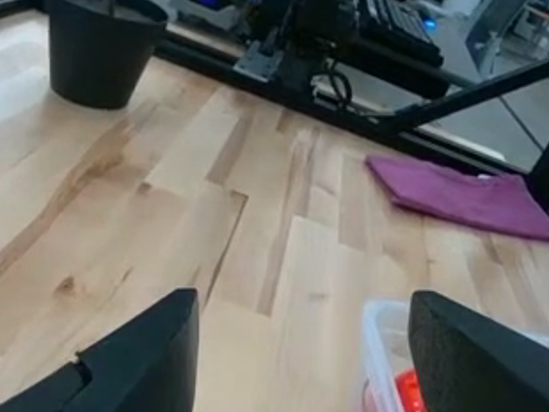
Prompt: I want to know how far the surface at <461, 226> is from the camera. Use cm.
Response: 64.4 cm

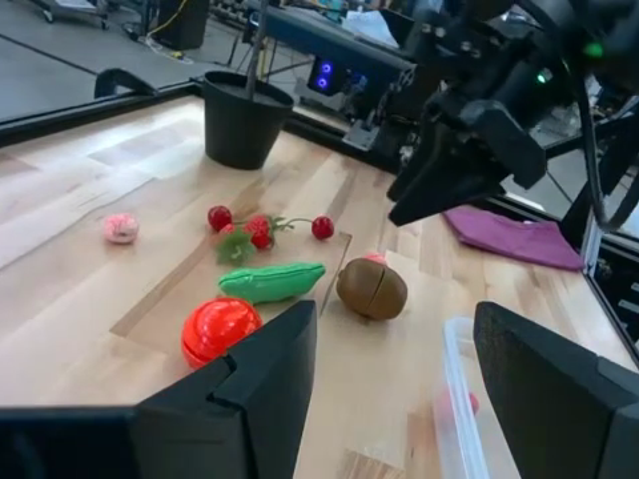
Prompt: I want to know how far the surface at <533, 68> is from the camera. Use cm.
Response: 25.8 cm

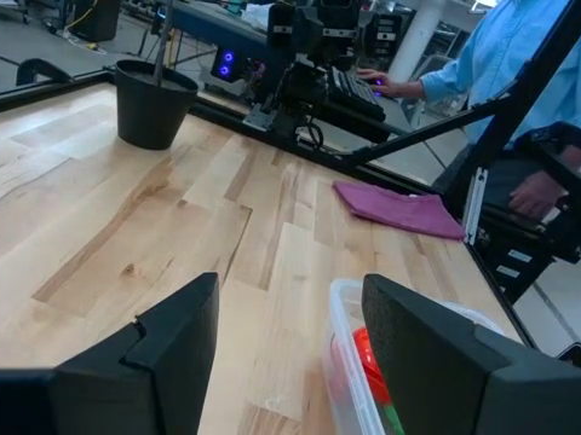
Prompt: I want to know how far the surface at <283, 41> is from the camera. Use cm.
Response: 57.6 cm

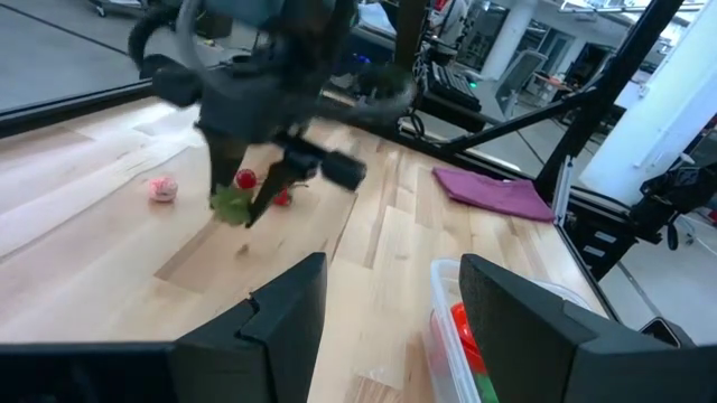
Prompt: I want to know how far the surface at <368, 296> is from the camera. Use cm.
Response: 35.6 cm

